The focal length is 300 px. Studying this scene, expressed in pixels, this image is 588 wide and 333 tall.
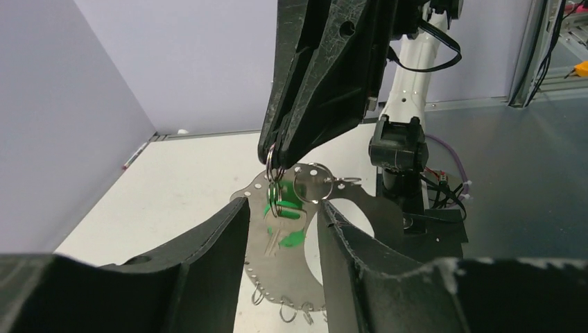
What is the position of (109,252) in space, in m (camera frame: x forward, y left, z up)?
(0.627, 0.385, -0.172)

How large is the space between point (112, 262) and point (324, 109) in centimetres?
61.6

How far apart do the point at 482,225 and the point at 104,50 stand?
1.009m

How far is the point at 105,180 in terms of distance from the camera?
2.789 ft

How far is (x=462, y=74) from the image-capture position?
67.6cm

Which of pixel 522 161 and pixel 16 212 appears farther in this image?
pixel 16 212

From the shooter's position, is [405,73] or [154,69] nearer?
[405,73]

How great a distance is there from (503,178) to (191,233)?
0.583m

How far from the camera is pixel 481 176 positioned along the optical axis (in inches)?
21.03

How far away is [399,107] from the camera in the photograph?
1.501 feet

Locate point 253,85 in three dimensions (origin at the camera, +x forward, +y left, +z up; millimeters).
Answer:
(819, 106, 231)

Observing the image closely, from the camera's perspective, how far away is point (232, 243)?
0.108m

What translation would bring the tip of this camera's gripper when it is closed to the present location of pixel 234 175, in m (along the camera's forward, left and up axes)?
(0.566, 0.134, 0.004)

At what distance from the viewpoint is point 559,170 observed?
50.5cm

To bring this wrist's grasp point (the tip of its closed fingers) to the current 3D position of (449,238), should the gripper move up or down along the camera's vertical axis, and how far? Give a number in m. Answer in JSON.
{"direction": "down", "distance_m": 0.088}

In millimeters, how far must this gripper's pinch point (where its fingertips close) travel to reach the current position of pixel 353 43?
96

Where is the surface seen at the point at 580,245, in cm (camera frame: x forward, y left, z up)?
(40.8, -39.6, -10.3)

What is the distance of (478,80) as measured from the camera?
26.60 inches

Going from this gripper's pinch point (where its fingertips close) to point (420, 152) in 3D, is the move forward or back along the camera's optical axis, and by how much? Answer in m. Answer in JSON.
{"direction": "forward", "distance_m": 0.290}

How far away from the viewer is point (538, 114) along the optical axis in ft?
2.027

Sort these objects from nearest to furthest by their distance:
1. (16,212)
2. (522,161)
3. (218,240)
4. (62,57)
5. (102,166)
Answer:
(218,240)
(522,161)
(16,212)
(62,57)
(102,166)

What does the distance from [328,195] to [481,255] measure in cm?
37.9

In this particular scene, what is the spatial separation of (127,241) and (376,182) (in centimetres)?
53.4

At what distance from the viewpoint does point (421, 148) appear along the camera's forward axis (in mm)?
442

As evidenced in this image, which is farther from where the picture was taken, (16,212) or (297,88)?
(16,212)

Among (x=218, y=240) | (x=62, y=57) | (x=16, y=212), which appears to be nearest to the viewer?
(x=218, y=240)

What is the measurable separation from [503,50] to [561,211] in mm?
361
